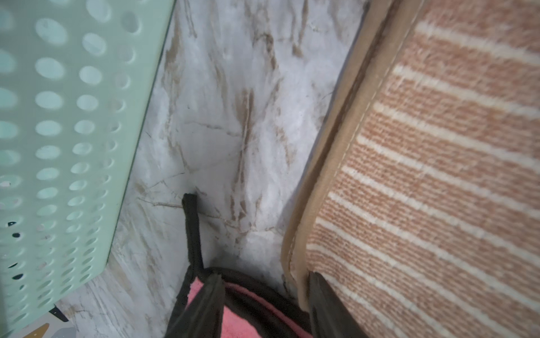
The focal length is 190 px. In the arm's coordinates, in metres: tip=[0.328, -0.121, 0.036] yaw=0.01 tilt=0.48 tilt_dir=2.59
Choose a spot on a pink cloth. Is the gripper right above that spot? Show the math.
Pink cloth: pixel (242, 325)
Spot straight below the gripper: (282, 254)
Offset right in the image: about -0.019 m
Offset up in the image: about -0.040 m
Image right, in the arm's axes = (cos(yaw), sin(yaw)) = (cos(0.01), sin(0.01)) = (1.000, 0.010)
Image up, in the arm's axes = (-sin(yaw), cos(yaw)) = (-0.010, 1.000)
Move = offset right * image right + offset up * image up = -0.019 * (1.000, 0.010) + (-0.040) * (-0.010, 1.000) = (-0.019, -0.040) m
Goal = tip + move = (0.328, -0.121) + (-0.019, -0.040) = (0.309, -0.161) m
Length of the move = sqrt((-0.019)^2 + (-0.040)^2) = 0.044 m
Lined up (within 0.02 m)? 0.044 >= 0.02, so no
